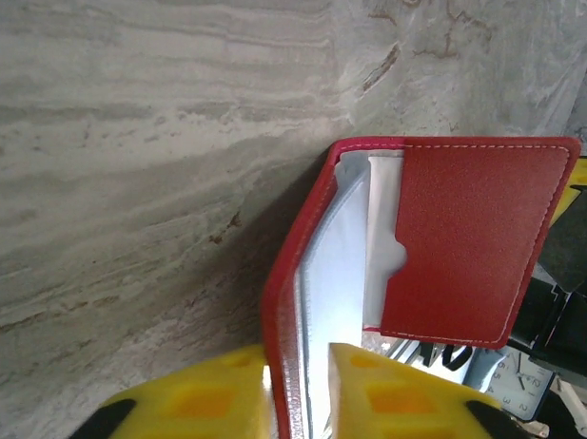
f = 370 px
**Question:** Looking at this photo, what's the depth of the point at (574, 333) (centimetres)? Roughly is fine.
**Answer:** 30

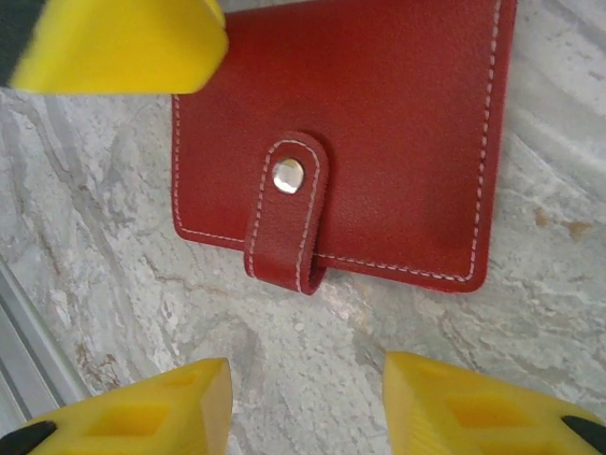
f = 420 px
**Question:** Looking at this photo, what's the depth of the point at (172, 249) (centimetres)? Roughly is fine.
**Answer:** 17

